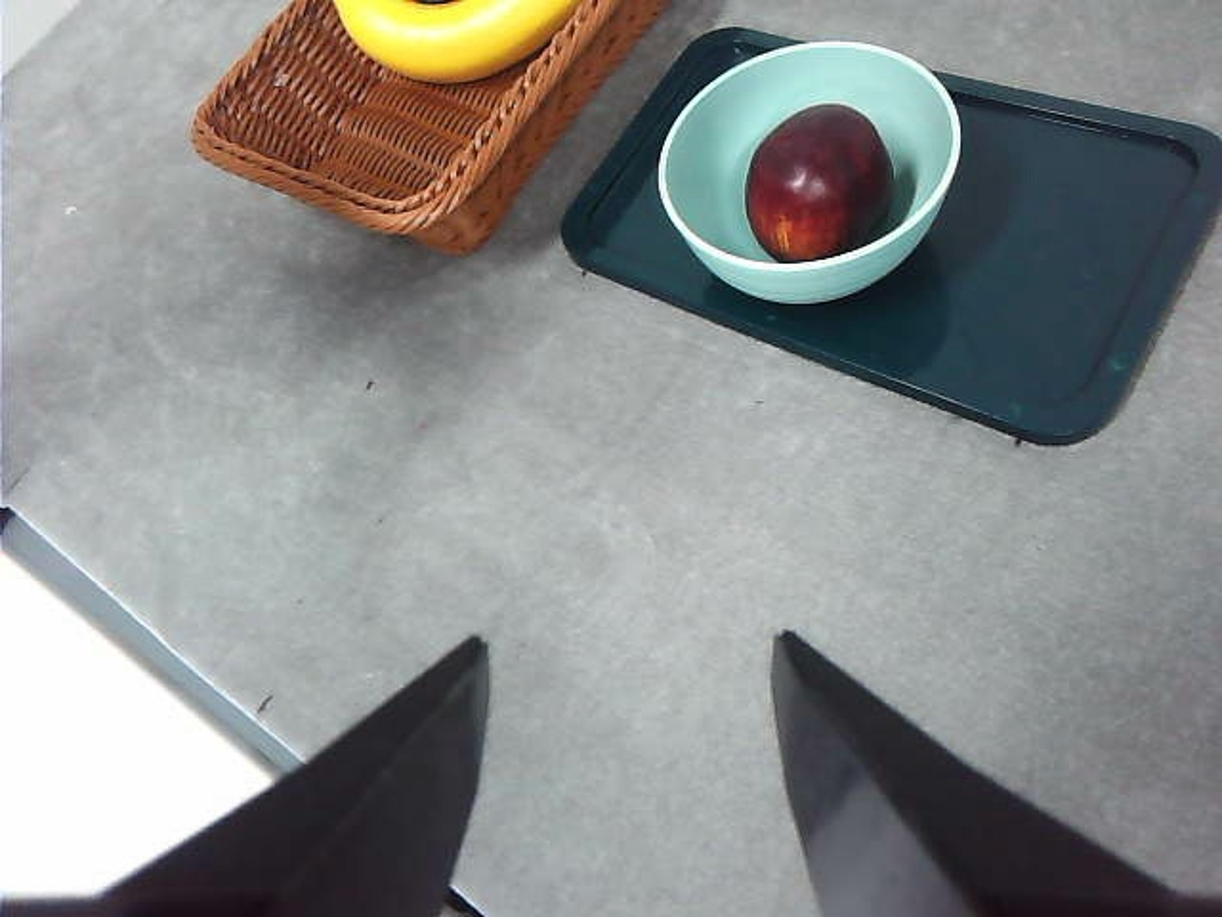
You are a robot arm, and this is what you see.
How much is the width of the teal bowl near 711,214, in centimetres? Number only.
11.9
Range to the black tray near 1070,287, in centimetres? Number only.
35.6
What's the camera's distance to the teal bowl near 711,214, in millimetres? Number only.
388
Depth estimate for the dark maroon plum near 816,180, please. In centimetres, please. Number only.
34.6
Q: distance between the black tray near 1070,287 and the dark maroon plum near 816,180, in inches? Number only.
4.5
